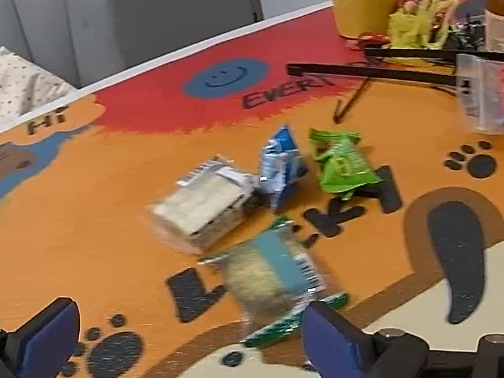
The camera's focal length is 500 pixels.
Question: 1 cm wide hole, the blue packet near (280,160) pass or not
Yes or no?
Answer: no

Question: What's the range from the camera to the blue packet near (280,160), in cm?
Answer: Roughly 33.5 cm from the viewpoint.

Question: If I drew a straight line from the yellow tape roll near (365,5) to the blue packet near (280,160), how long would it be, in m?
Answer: About 0.281 m.

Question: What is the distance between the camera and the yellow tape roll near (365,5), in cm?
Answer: The camera is 49.8 cm from the yellow tape roll near (365,5).

